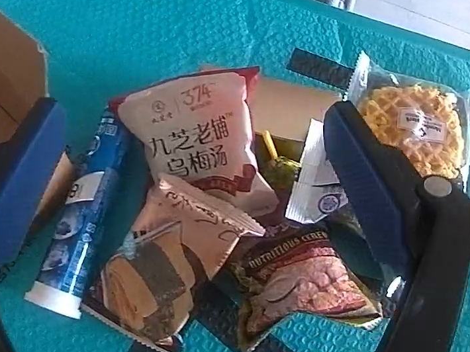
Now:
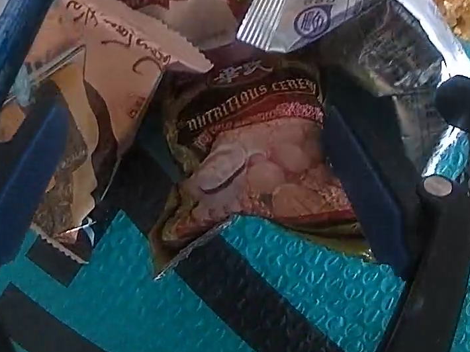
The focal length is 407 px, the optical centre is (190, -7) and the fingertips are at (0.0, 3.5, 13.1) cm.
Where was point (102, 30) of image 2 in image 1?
[195, 213]
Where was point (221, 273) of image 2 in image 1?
out of view
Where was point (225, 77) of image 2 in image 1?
[269, 233]
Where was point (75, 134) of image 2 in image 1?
[175, 276]
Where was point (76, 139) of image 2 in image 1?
[175, 279]
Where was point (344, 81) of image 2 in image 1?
[344, 230]
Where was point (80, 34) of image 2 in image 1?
[176, 214]
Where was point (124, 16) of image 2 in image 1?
[206, 201]
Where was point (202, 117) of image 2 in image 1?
[258, 259]
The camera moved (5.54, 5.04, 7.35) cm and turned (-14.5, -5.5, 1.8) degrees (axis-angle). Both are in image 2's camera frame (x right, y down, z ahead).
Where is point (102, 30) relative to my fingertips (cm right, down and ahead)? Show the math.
Same point in image 1: (195, 213)
Lens distortion: large, but it mostly cancels out here
Without the rotation = (195, 213) rotated by (14.5, 5.5, -1.8) degrees = (237, 94)
Shift in x = 237 - 102 = 135 px
Pixels from centre = 237 - 190 = 47 px
Depth = (focal length * move right - pixels from centre * move ahead) / shift = (407 * 5.54 - 47 * 7.35) / 135 = (2254.78 - 345.45) / 135 = 1909.33 / 135 = 14.1 cm
Right of the camera = (x - centre x) * depth / focal length = (102 - 190) * 14.1 / 407 = -3.0 cm
Down from the camera = (y - centre y) * depth / focal length = (30 - (-7)) * 14.1 / 407 = 1.3 cm
Offset = (right, down, depth) - fingertips = (-3.0, 1.3, 14.1) - (0.0, 3.5, 13.1) = (-3.0, -2.2, 1.0) cm
Would closing now pinch that exact spot? no
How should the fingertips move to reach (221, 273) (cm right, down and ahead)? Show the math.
Same point in image 1: out of view, so can't triangulate
Depth by eye ~ 12.9 cm
Right of the camera ~ 1.2 cm
Down from the camera ~ 10.8 cm
Offset = (right, down, depth) - fingertips = (1.2, 10.8, 12.9) - (0.0, 3.5, 13.1) = (1.2, 7.3, -0.2) cm
Would closing now pinch that exact spot? no
